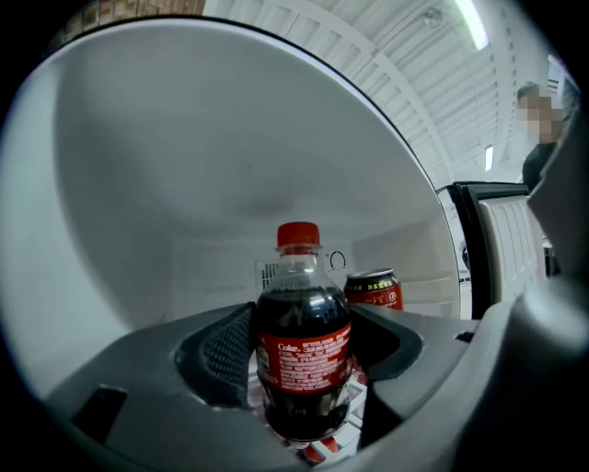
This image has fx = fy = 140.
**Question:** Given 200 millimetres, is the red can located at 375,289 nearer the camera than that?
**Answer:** yep

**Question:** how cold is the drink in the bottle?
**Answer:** can't tell from a photo

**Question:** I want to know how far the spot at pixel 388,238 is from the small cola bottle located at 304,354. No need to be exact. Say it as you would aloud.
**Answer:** two hundred fifty-six millimetres

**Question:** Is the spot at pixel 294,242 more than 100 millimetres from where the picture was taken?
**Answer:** nope

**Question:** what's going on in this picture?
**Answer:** a gripper is holding a coke bottle inside what looks like an open white fridge, with a can behind it and a person off to the right.

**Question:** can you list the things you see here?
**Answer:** a coke bottle with a red cap, a red and black can, dark gripper jaws, a white fridge-like interior with an open door, ceiling lights and a person with a blurred face.

